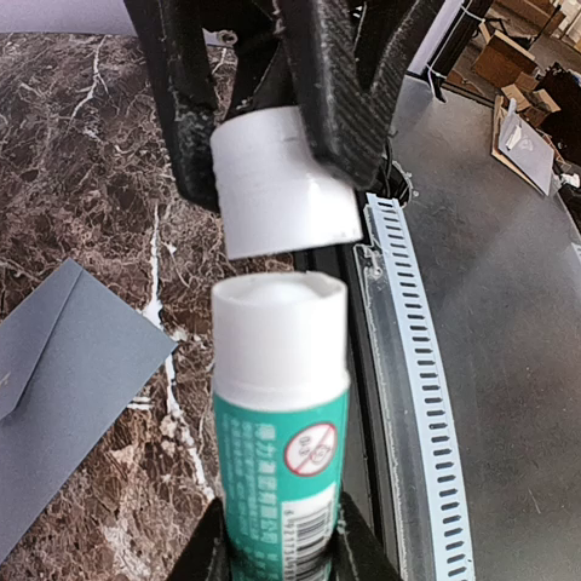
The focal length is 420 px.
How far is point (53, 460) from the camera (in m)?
0.22
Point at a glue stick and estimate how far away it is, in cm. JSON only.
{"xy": [280, 380], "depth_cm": 5.8}
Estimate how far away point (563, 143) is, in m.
2.56
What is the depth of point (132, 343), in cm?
27.2
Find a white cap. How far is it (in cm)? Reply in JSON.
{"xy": [283, 205], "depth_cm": 6.0}
